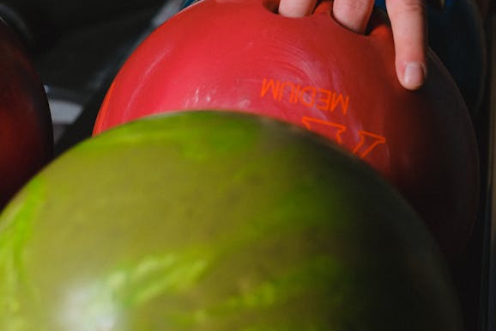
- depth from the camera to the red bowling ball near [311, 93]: 0.923 m
